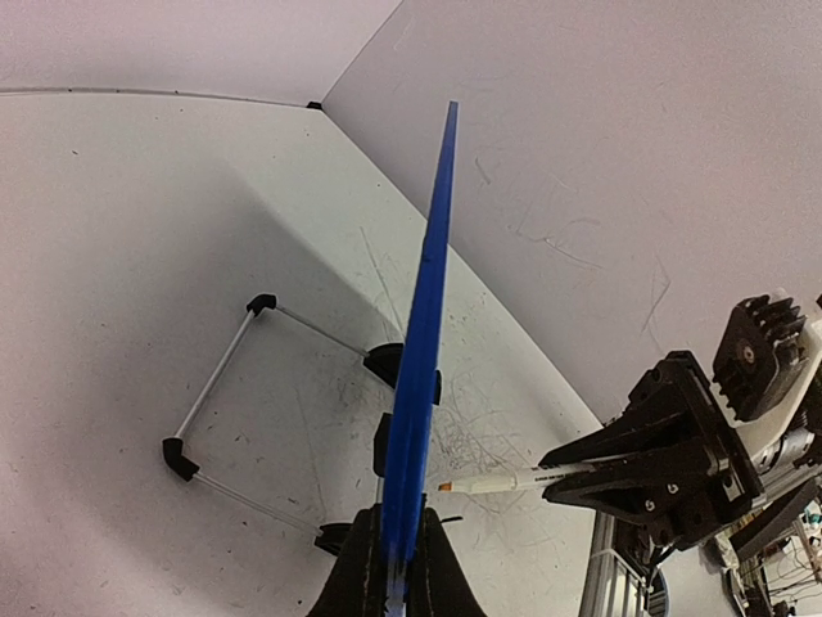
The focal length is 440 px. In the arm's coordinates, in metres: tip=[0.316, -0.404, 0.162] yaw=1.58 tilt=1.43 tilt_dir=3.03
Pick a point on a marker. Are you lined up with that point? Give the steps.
Marker: pixel (529, 478)
Spot straight below the gripper: (204, 604)
Error right in the picture ~ 0.096 m
Error up in the picture ~ 0.056 m
Picture right, in the arm's axes = (cos(yaw), sin(yaw)) = (cos(1.58), sin(1.58)) = (-0.009, 1.000)
Picture up, in the arm's axes = (-sin(yaw), cos(yaw)) = (-1.000, -0.009)
Move = error right * picture right + error up * picture up = 0.096 * (-0.009, 1.000) + 0.056 * (-1.000, -0.009) = (-0.057, 0.095) m
Goal = tip + move = (0.316, -0.404) + (-0.057, 0.095) = (0.259, -0.309) m
Distance to move = sqrt((-0.057)**2 + 0.095**2) = 0.111 m
Lined up (within 0.02 m)? 0.111 >= 0.02, so no
